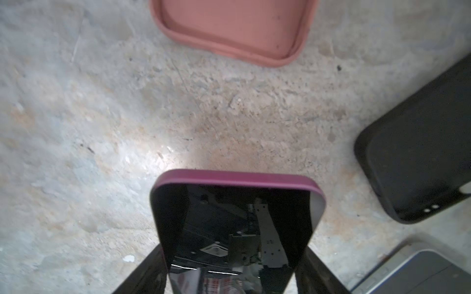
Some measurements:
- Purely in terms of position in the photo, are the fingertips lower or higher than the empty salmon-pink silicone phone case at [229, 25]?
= lower
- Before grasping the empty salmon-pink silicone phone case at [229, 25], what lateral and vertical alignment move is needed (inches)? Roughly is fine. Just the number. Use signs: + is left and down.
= [+0, -4]
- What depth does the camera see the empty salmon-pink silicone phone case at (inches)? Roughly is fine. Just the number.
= 3
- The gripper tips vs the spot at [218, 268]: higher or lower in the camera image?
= higher
